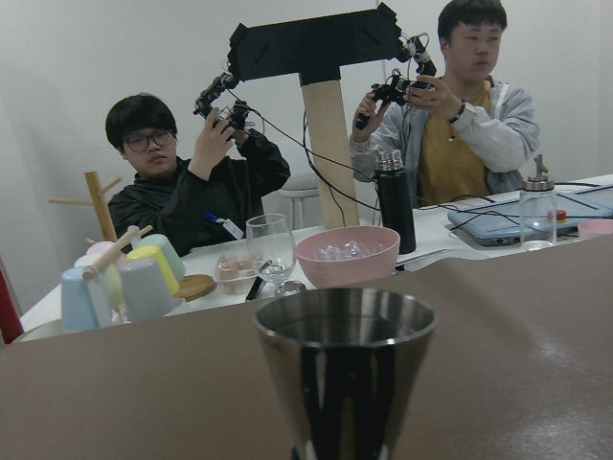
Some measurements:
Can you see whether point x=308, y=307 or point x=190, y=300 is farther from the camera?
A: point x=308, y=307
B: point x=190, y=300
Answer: B
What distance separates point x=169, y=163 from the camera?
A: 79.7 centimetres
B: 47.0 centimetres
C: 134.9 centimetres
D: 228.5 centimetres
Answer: C
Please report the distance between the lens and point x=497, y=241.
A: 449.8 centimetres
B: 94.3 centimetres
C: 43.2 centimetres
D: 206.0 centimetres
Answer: B
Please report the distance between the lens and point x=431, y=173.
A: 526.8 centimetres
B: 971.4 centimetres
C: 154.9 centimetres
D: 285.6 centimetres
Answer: C
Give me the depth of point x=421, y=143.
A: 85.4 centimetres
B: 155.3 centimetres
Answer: B
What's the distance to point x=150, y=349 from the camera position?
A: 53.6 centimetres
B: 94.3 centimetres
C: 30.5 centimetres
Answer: A
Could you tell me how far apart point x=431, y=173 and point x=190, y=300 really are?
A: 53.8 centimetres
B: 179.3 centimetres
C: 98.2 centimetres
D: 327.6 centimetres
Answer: C
